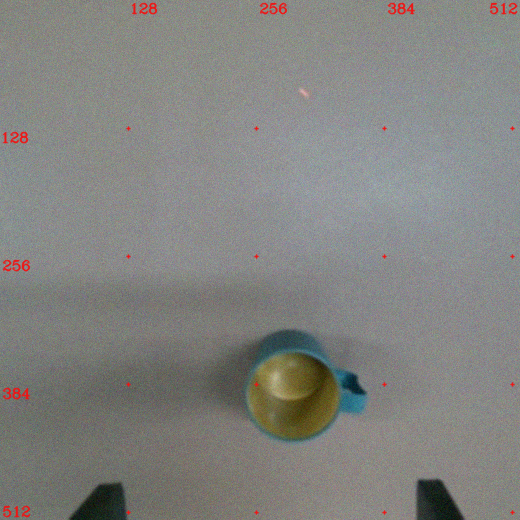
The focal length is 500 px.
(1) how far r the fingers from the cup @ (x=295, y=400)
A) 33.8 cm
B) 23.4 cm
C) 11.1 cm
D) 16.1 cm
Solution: A
